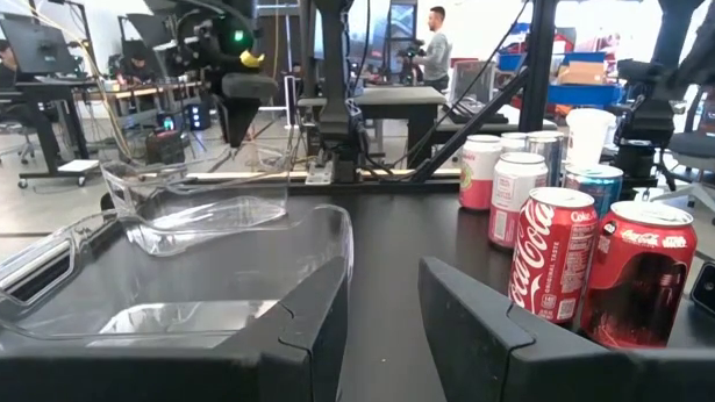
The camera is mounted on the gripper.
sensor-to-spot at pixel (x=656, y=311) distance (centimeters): 29.7
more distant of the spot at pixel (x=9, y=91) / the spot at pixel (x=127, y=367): spot at pixel (x=9, y=91)
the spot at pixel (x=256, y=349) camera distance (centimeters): 5.6
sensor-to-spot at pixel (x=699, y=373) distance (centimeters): 3.5
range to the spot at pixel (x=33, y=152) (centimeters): 420.6
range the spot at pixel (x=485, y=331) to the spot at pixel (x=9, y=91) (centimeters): 475.6
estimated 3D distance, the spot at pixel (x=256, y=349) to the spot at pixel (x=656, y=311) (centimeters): 35.6
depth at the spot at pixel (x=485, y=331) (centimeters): 6.5
